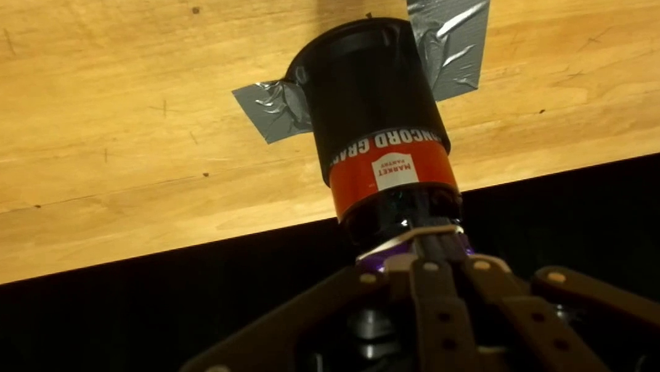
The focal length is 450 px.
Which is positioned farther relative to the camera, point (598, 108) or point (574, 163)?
point (574, 163)

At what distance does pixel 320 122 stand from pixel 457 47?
10.6 cm

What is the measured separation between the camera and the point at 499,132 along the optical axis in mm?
411

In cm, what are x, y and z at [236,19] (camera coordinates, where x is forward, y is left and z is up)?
(24.3, 5.0, 8.9)

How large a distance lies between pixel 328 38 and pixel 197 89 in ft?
0.29

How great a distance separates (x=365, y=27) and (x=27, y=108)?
0.20 meters

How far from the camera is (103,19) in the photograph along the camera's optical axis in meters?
0.23

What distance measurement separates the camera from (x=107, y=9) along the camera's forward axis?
22.4cm

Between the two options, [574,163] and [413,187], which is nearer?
[413,187]

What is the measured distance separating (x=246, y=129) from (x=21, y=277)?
350 mm

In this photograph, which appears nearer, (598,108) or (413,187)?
(413,187)

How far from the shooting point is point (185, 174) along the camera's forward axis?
1.238ft

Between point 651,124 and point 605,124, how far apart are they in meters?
0.06

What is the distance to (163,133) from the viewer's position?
0.32 meters

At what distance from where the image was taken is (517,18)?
0.917 ft

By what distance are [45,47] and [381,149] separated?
181 millimetres

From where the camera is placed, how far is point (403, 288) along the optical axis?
0.396ft

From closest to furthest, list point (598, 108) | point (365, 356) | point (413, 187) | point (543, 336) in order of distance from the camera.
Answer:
point (543, 336)
point (365, 356)
point (413, 187)
point (598, 108)

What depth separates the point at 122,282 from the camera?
823 millimetres

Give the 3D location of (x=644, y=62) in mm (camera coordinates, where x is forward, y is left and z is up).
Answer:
(349, -250, 98)

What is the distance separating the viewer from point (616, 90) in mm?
381

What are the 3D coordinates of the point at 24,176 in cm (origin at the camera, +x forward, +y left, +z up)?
(33.8, 22.1, 0.7)

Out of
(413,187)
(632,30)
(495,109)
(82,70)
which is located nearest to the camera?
(413,187)
